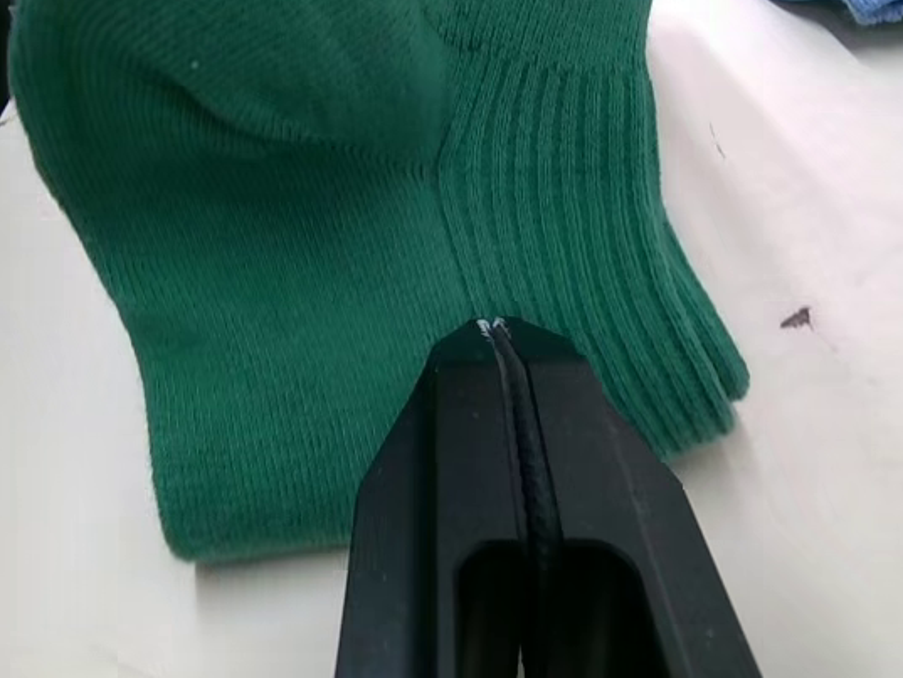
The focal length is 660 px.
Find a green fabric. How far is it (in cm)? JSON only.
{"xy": [337, 110], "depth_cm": 9.7}
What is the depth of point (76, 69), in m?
0.076
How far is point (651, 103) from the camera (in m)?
0.123
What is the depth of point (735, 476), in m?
0.090
